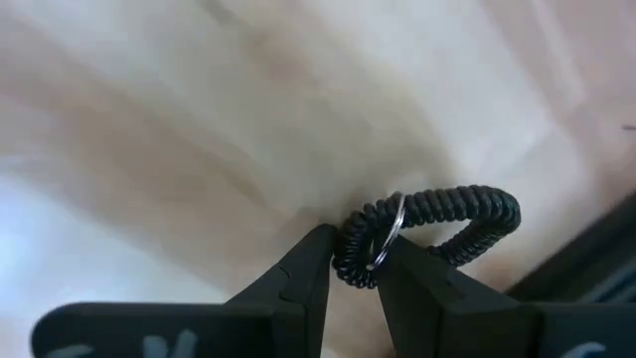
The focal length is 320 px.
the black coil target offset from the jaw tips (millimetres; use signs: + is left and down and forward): [-39, -15, -7]
